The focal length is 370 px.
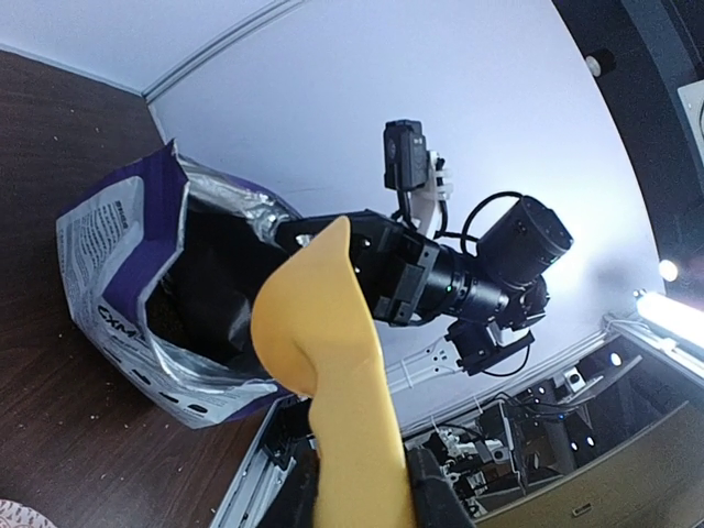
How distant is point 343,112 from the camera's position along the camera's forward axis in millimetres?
725

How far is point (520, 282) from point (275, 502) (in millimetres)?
264

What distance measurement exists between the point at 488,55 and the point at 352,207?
457 mm

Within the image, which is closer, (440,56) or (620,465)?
(440,56)

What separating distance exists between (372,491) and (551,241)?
0.236 meters

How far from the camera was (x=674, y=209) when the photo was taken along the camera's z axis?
2.058m

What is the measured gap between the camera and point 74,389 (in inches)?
11.10

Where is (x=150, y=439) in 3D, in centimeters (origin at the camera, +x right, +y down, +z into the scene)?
(-24.0, 18.6, 34.6)

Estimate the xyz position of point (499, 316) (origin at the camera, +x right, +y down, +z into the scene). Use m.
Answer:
(0.132, 0.039, 0.336)

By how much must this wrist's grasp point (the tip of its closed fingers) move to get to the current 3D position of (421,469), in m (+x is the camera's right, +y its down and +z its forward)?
(0.014, -0.006, -0.012)

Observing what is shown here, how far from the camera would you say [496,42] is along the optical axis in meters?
0.670

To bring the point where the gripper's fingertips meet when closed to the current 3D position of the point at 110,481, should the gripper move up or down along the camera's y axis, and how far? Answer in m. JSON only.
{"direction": "down", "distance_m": 0.148}

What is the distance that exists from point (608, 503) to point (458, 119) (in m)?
3.048

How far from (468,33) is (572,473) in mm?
3225

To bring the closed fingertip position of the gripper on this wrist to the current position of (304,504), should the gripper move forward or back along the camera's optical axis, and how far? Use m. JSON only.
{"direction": "back", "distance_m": 0.024}

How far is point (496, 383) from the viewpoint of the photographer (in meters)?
0.811

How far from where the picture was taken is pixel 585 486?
2297mm

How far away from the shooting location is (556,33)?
65.2 centimetres

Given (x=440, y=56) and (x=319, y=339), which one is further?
(x=440, y=56)

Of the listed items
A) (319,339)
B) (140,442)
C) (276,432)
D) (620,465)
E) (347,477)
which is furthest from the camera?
(620,465)

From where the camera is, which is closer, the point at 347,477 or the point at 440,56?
the point at 347,477

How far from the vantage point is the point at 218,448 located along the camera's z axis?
1.468 feet

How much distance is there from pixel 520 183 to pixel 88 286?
0.775 m

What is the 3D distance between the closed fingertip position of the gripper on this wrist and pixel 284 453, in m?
0.553

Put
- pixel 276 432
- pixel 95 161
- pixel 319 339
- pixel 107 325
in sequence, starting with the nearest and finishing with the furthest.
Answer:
1. pixel 319 339
2. pixel 107 325
3. pixel 95 161
4. pixel 276 432

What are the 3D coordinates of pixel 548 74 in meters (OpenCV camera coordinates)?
(0.420, -0.452, 0.676)

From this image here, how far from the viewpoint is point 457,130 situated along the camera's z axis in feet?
2.359
